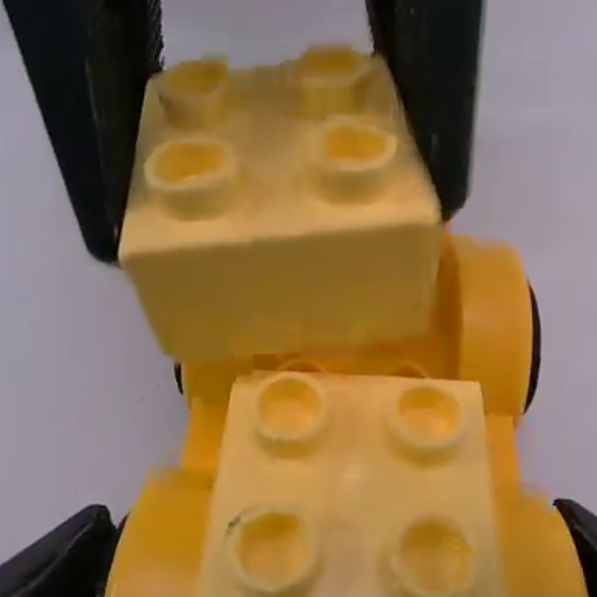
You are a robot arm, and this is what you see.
The block located at (351, 562), left or right of the fingertips, and how much? (in mm) 2 millimeters right.
